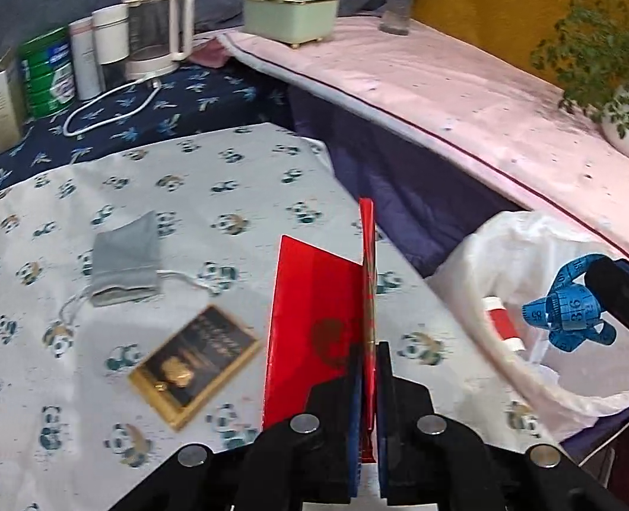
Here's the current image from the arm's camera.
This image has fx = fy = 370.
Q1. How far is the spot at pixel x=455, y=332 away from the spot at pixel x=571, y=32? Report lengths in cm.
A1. 67.2 cm.

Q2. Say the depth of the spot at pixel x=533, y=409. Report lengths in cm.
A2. 23.4 cm.

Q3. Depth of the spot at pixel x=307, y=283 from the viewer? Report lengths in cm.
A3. 14.4 cm.

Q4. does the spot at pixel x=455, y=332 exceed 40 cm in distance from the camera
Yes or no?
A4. No.

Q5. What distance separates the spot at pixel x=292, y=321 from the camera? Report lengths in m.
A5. 0.133 m.

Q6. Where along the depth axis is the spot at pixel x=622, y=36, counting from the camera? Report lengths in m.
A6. 0.428 m.

